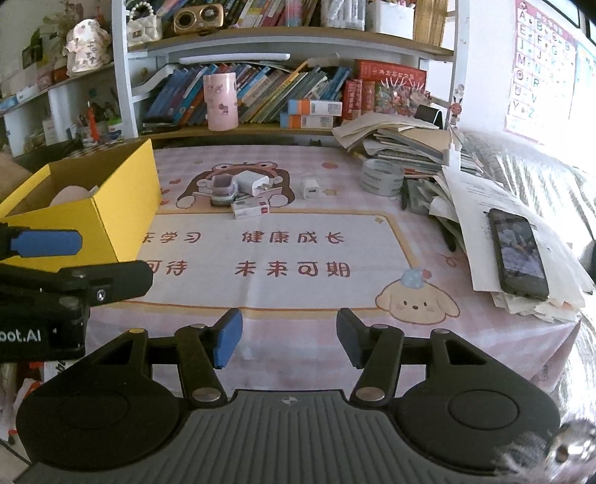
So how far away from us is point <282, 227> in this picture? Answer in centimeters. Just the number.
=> 40.2
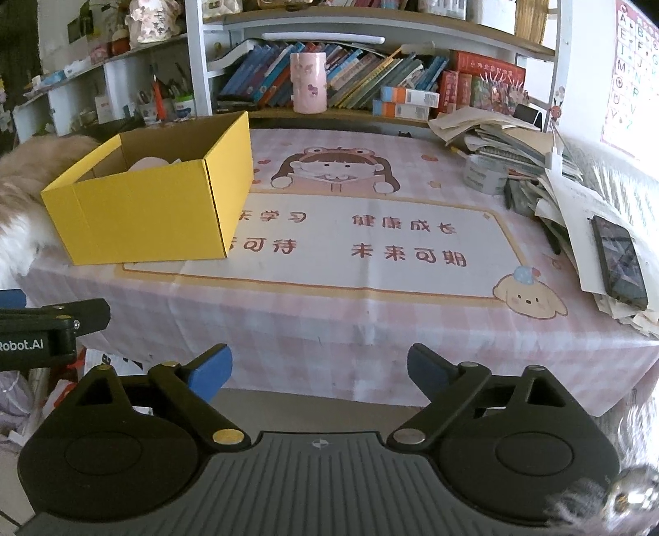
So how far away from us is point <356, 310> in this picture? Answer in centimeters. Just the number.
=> 28.1
